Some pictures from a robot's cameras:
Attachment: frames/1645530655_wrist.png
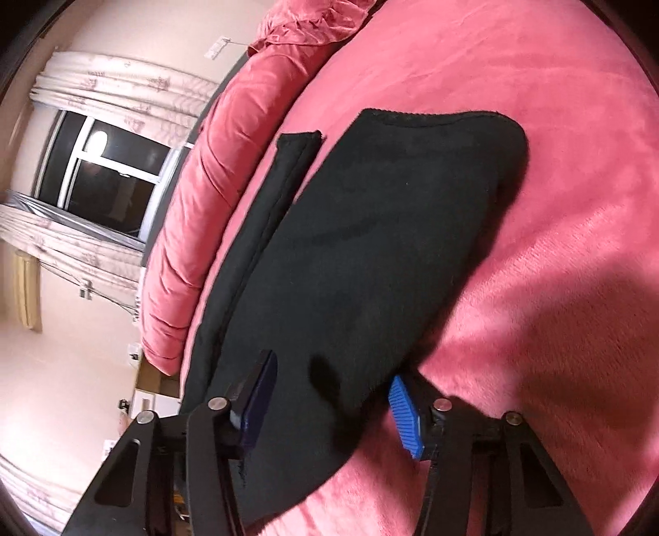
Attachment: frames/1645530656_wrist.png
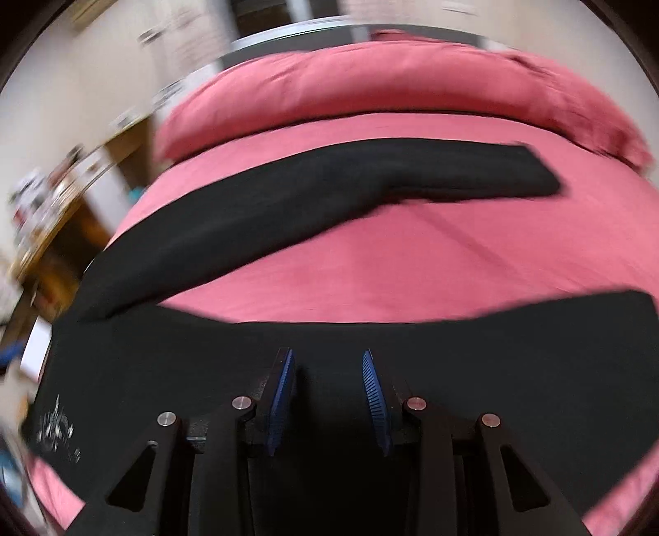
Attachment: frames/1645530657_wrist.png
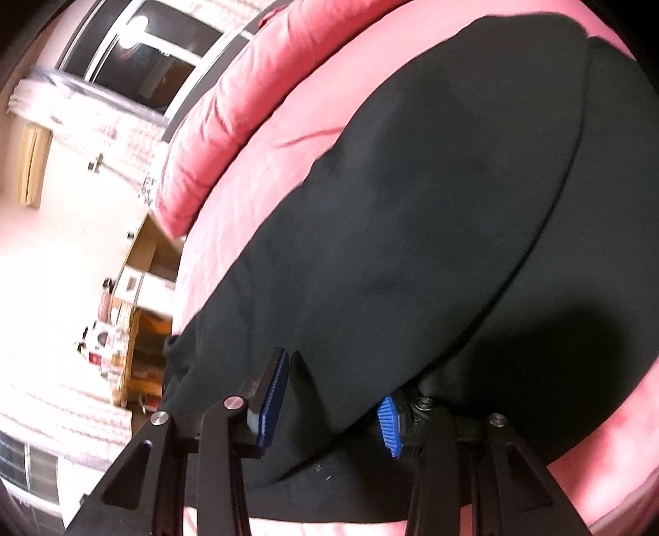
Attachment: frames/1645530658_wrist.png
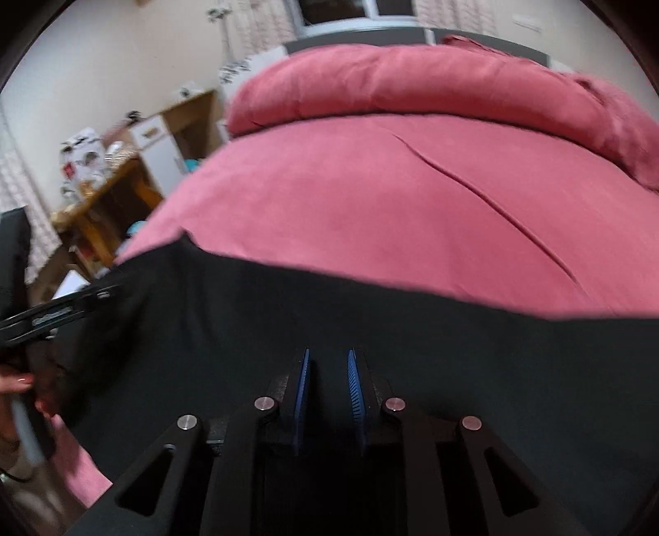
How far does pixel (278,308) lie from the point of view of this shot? 179 mm
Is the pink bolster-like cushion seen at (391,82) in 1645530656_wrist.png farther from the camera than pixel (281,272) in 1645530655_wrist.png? yes
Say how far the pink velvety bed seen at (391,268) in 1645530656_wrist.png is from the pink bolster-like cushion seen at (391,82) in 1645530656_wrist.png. 481 mm
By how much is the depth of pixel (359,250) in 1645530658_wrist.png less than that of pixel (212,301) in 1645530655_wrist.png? 133 mm
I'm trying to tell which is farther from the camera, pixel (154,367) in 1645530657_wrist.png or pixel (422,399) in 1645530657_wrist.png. pixel (154,367) in 1645530657_wrist.png
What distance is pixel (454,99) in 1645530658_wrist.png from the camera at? 382 mm
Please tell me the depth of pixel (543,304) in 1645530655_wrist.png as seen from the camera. 64 mm
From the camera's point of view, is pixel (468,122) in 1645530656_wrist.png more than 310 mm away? yes
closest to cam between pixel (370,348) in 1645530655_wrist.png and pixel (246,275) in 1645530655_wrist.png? pixel (370,348) in 1645530655_wrist.png
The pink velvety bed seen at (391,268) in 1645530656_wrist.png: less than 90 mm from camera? no
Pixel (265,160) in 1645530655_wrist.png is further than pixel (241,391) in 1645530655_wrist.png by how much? 417 mm
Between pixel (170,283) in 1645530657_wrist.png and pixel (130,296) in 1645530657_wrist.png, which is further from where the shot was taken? pixel (170,283) in 1645530657_wrist.png
